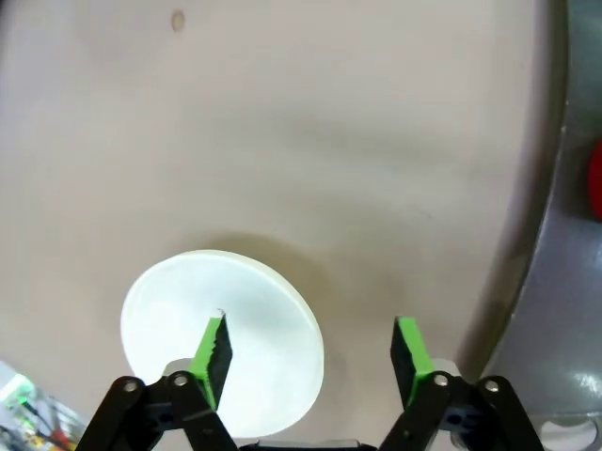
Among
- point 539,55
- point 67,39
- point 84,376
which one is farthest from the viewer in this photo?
point 84,376

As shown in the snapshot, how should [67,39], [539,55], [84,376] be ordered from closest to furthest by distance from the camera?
[539,55] < [67,39] < [84,376]

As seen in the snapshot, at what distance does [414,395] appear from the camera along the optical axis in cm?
10.1

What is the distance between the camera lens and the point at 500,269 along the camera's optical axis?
186mm

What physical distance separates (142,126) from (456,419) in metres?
0.220

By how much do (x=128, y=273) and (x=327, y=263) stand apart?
137mm

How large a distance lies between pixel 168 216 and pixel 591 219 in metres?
0.275

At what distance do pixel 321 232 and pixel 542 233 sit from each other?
13.8 cm

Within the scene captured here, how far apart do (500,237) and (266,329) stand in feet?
0.474

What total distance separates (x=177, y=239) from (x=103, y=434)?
0.486 ft

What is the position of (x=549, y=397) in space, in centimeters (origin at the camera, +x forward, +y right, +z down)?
(19.8, 19.3, 13.1)

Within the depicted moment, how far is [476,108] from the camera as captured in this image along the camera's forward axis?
16.8cm

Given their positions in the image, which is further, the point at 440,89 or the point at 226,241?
the point at 226,241

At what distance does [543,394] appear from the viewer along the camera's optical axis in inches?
7.79

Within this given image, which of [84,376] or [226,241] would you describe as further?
[84,376]

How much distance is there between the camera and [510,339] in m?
0.191

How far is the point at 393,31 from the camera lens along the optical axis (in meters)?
0.164

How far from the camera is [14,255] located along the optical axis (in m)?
0.227

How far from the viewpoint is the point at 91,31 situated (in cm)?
18.0

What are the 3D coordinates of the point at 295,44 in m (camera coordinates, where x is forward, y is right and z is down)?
(0.172, -0.006, -0.106)

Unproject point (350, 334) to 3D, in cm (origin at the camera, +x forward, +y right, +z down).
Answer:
(20.5, 2.8, 6.4)

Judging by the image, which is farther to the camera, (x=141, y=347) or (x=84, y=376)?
(x=84, y=376)

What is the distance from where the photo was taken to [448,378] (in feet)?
0.310
